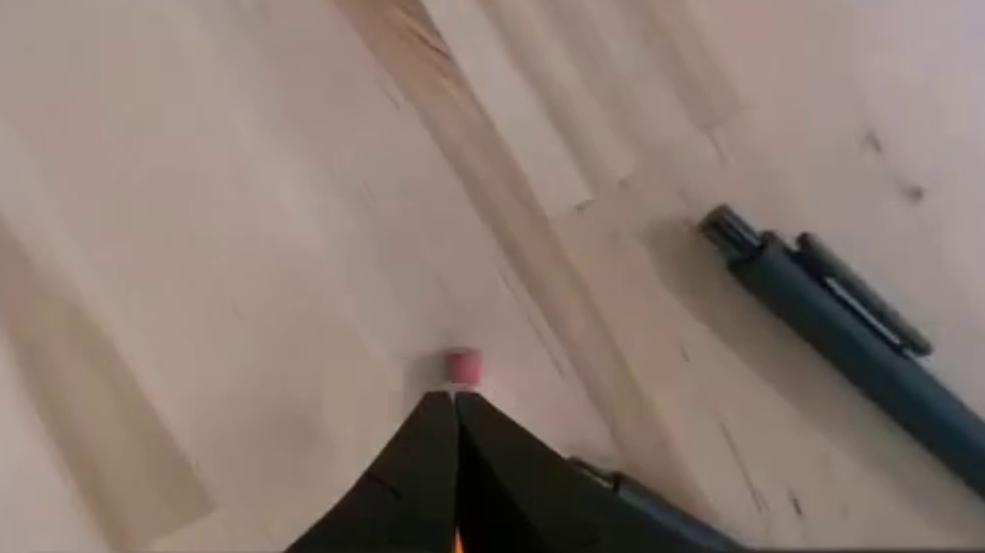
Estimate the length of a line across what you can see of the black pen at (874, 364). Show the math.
Real span ≈ 1.3 cm
Opposite edges: (855, 386), (911, 326)
Span in pixels = sqrt((911 - 855)^2 + (386 - 326)^2) = 82 px
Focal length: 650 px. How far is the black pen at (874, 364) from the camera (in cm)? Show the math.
Depth = focal length * real span / span in pixels = 650 * 1.3 / 82 = 10.3 cm
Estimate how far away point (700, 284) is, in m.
0.116
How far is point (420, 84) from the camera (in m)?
0.117
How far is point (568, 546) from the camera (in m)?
0.059
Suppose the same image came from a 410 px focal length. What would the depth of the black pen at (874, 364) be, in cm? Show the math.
Depth = focal length * real span / span in pixels = 410 * 1.3 / 82 = 6.5 cm
